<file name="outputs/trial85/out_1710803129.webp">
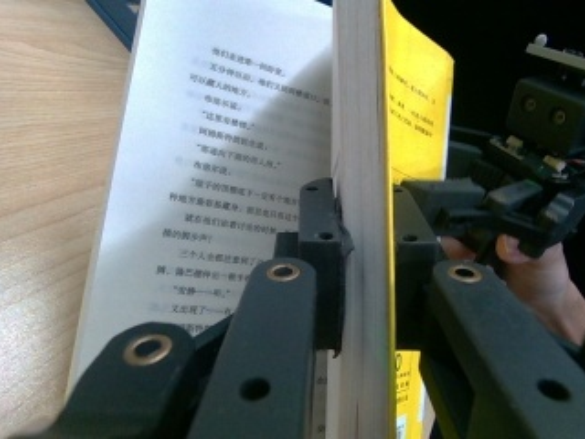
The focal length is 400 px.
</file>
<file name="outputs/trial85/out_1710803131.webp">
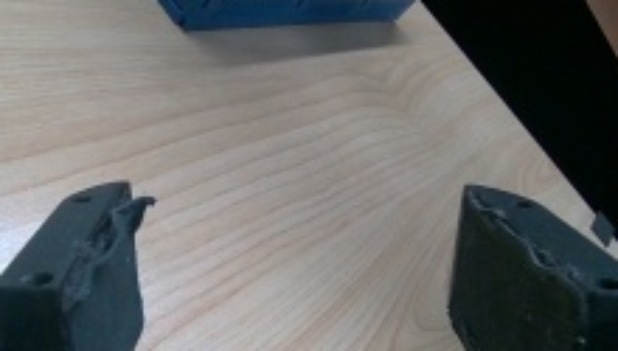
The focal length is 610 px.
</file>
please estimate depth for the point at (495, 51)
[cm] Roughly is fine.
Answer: The depth is 68 cm.
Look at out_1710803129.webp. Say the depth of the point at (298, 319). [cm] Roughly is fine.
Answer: Close to 6 cm.
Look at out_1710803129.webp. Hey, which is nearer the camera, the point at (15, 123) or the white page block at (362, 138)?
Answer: The closer one is the white page block at (362, 138).
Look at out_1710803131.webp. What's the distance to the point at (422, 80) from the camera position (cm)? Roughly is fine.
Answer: It's 47 cm away.
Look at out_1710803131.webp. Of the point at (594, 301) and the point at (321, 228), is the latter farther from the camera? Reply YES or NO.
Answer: YES.
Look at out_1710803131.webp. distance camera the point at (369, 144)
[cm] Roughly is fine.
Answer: I'd say 35 cm.
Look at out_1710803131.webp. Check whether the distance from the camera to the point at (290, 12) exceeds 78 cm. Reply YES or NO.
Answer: NO.
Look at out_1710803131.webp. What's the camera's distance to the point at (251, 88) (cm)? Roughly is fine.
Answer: Around 31 cm.
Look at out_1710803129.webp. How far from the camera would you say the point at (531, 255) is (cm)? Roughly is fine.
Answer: Looks like 19 cm.
